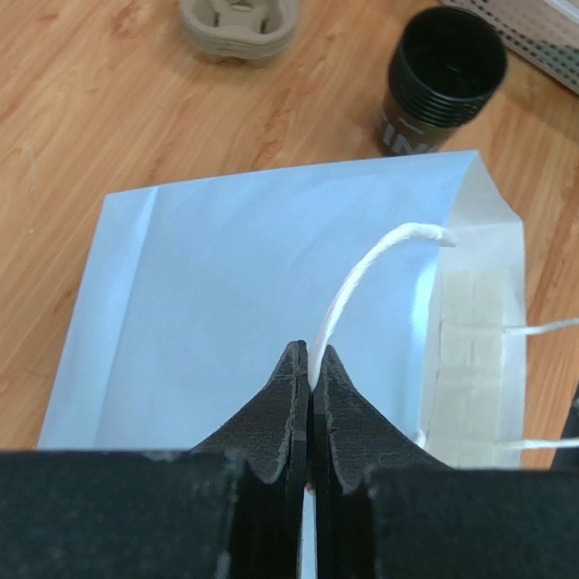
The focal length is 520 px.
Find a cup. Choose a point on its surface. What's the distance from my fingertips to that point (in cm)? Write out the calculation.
Where the fingertips would meet: pixel (311, 361), depth: about 14.9 cm
Cup: pixel (445, 72), depth: about 46.3 cm
Forward = object depth - fingertip depth = 46.3 - 14.9 = 31.4 cm
Right of the fingertips: about 11.7 cm
Down from the fingertips: about -21.6 cm
Total distance = sqrt(forward^2 + right^2 + down^2) = sqrt(31.4^2 + 11.7^2 + (-21.6)^2) = 39.9 cm
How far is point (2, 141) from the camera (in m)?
0.468
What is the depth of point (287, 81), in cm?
52.7
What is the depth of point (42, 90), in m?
0.486
